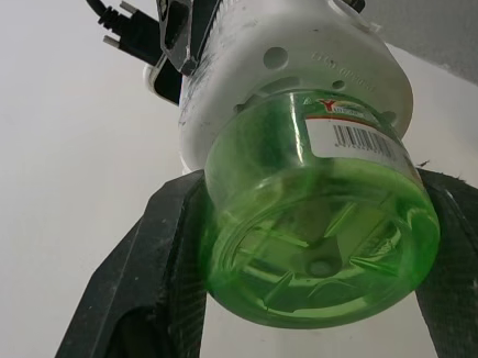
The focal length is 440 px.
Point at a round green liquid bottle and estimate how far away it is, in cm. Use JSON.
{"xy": [321, 235], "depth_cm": 7.4}
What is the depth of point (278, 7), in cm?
9.6
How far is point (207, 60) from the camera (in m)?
0.106
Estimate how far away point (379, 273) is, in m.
0.080
